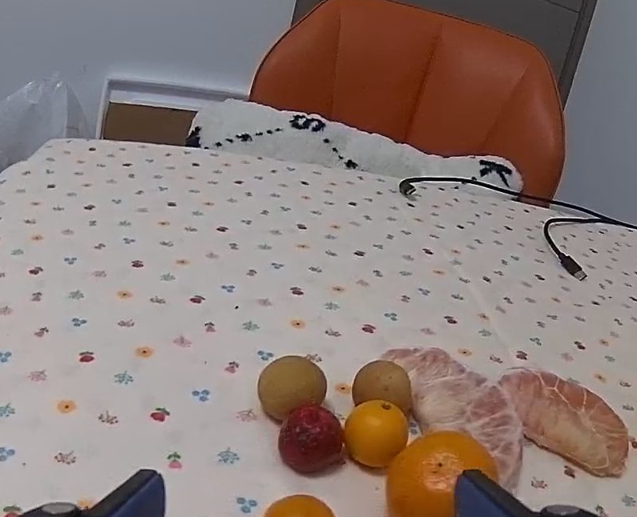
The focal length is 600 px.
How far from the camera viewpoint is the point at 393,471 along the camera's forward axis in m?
0.189

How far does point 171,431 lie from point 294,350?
0.261 feet

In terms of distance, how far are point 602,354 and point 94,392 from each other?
288 millimetres

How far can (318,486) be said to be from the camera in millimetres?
204

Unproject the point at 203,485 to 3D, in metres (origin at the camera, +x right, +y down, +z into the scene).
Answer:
(-0.040, 0.078, 0.193)

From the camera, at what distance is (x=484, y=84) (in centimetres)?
86.8

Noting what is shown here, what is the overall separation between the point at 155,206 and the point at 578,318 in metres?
0.287

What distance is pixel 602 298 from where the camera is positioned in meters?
0.410

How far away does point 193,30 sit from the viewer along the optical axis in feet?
5.116

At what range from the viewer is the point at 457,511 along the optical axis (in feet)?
0.447

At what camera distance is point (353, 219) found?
1.408 feet

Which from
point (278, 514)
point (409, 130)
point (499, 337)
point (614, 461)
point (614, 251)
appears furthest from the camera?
point (409, 130)

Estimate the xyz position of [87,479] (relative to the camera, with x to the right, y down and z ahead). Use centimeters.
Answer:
(-7.9, 7.3, 18.2)

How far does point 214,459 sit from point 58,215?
214 mm

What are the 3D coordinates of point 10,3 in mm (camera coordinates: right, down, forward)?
(-857, -754, 1427)

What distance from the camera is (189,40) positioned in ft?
5.154

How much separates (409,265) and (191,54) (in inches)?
55.28

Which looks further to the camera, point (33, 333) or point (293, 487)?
point (33, 333)

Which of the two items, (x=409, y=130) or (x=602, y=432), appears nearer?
(x=602, y=432)

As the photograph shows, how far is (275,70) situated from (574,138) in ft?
3.861

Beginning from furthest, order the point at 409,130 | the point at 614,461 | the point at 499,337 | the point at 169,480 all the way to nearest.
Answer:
1. the point at 409,130
2. the point at 499,337
3. the point at 614,461
4. the point at 169,480

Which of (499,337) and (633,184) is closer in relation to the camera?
(499,337)

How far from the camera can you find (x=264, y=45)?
5.274 feet
